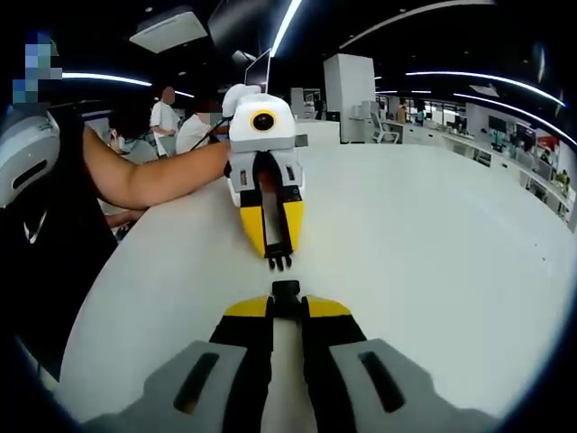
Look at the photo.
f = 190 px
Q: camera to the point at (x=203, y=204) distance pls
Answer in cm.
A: 30.0
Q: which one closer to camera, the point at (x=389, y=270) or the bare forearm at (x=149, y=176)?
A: point at (x=389, y=270)
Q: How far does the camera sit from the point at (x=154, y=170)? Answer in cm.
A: 28.6
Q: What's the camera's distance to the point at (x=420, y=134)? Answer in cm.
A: 202.1
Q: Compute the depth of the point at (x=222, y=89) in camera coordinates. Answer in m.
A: 4.227
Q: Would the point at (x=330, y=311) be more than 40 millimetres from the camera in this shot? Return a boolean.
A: True
